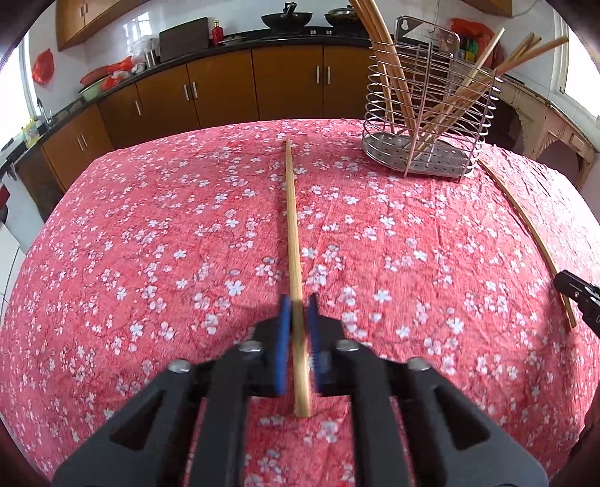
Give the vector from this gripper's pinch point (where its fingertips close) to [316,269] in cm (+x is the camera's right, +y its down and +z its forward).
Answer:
(1.1, -1.8, 1.5)

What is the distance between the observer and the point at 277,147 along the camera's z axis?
248 mm

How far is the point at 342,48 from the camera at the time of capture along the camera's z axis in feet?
2.87

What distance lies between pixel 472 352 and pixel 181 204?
0.26m

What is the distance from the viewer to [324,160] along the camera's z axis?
0.742 feet

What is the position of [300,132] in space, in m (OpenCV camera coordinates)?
(0.001, -0.142, 0.273)

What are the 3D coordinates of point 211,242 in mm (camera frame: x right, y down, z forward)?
(-64, 0, 161)

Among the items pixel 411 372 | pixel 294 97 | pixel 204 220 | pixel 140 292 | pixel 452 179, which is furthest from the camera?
pixel 294 97

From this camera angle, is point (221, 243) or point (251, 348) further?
point (221, 243)

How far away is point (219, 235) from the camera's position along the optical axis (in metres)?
0.17

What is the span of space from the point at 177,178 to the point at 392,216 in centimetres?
21.9

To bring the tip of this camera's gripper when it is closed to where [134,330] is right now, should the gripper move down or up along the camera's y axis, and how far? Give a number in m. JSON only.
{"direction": "down", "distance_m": 0.022}

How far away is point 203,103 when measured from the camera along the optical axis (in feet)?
3.58

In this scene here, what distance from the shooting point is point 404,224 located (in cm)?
16.7

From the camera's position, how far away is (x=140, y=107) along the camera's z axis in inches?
39.97

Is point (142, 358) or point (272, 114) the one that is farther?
point (272, 114)

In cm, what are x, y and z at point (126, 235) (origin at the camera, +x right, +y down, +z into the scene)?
(-15.9, -0.7, 17.0)

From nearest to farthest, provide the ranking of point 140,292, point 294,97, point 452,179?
point 140,292
point 452,179
point 294,97

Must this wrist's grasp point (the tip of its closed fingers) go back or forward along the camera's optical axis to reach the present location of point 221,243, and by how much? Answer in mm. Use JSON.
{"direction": "forward", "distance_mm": 30}

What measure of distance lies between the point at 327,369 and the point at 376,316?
0.06 meters

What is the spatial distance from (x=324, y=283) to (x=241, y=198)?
10.6 cm

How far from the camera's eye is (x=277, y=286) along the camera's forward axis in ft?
0.45

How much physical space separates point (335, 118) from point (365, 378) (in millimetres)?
1419

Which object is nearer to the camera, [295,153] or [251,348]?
[251,348]

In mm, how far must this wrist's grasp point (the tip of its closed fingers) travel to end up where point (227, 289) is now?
45

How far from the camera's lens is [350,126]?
28.5 cm

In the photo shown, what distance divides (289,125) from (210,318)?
266 millimetres
